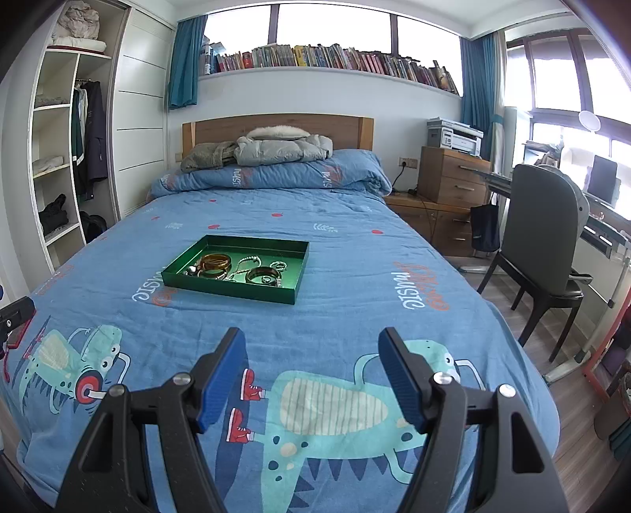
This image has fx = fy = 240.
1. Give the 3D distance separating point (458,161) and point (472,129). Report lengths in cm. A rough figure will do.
35 cm
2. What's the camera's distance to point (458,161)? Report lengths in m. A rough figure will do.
1.43 m
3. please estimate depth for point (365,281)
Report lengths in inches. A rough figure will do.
20 in
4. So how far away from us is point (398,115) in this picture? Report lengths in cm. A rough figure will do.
162 cm
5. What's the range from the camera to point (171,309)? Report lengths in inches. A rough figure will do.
16 in
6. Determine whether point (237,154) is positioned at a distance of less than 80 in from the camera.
Yes
